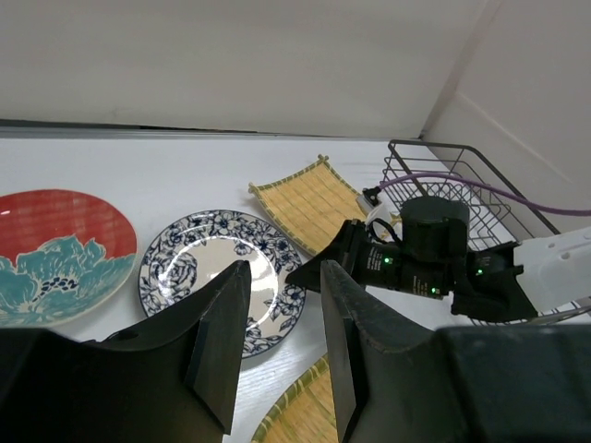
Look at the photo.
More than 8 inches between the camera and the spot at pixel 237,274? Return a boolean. False
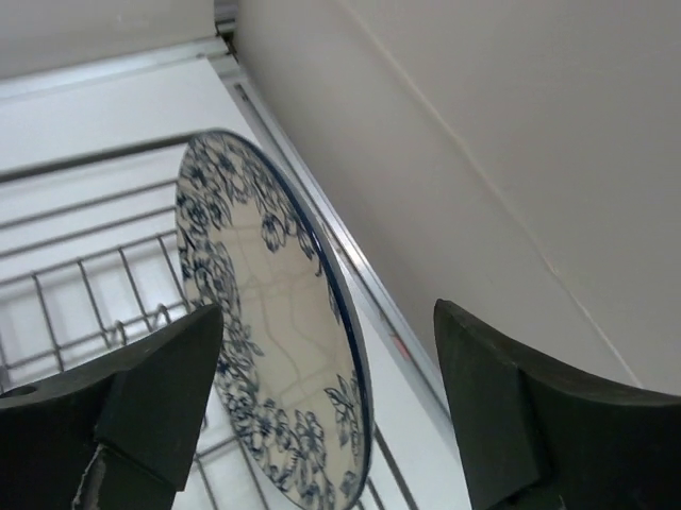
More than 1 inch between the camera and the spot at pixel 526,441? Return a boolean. True
